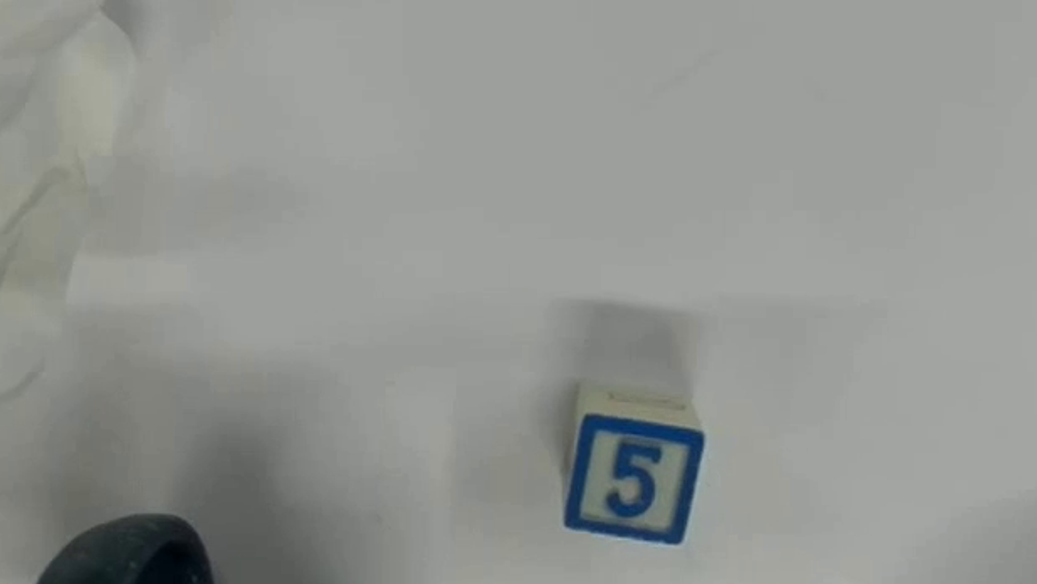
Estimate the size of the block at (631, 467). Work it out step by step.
Real span: about 3.8 cm
Opposite edges: (621, 536), (644, 392)
Span in pixels = sqrt((644 - 621)^2 + (536 - 392)^2) = 146 px
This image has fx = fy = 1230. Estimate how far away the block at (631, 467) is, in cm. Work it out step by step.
Distance from the camera = focal length * real span / span in pixels = 1230 * 3.8 / 146 = 32.0 cm
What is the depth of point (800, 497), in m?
0.326
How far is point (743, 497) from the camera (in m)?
0.327
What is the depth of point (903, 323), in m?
0.309
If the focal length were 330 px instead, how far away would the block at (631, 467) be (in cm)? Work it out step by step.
Distance from the camera = focal length * real span / span in pixels = 330 * 3.8 / 146 = 8.6 cm
